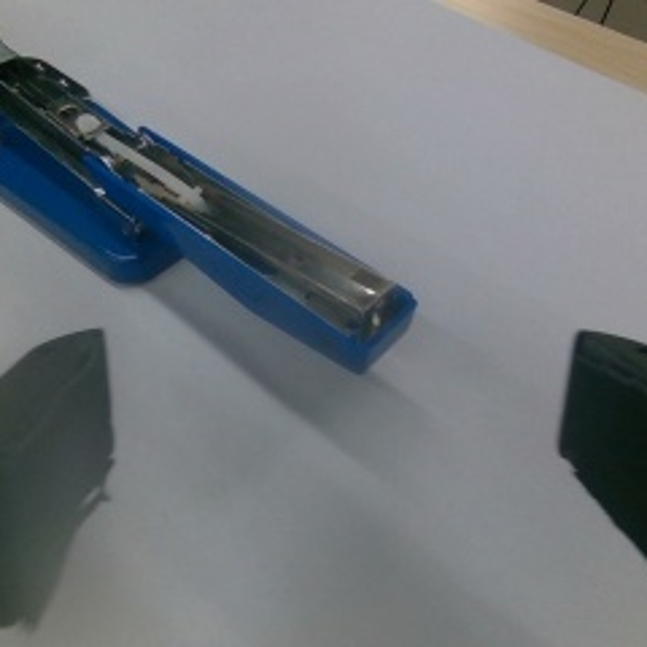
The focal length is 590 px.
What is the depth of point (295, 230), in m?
0.162
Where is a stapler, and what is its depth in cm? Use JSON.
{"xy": [133, 206], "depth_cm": 18.3}
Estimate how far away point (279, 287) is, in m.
0.151
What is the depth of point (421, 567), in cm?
14.3
